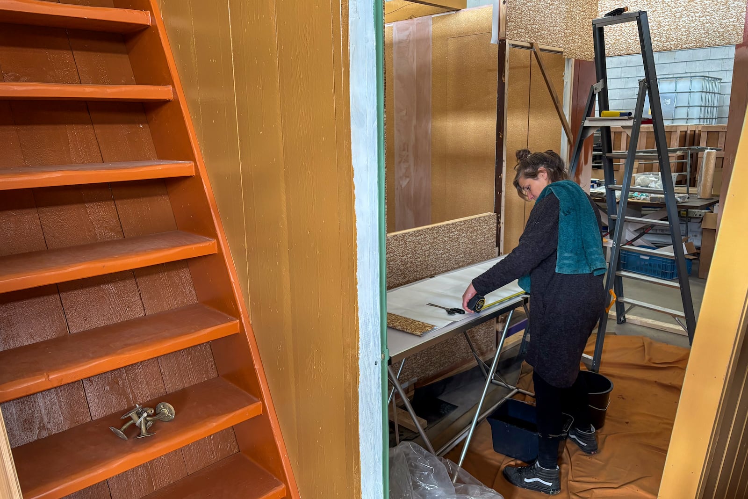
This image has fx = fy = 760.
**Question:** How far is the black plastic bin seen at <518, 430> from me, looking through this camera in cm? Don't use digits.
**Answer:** Three hundred sixty-five centimetres

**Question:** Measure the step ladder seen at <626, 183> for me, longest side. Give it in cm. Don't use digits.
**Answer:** One hundred ninety-five centimetres

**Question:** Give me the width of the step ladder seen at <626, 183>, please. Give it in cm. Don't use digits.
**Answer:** Fifty-five centimetres

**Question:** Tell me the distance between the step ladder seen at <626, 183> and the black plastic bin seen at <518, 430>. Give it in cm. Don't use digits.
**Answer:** One hundred forty-nine centimetres

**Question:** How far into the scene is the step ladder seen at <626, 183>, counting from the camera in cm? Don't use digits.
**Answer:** Four hundred fourteen centimetres

